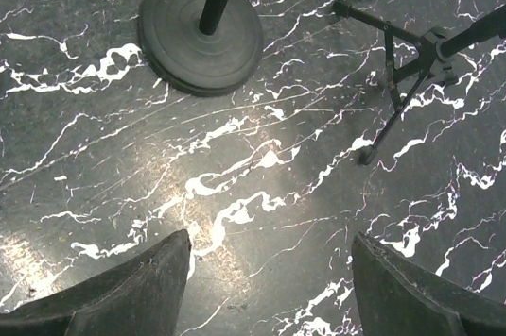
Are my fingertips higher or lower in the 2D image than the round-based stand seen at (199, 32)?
Lower
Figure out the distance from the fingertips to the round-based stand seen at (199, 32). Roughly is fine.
Roughly 10 in
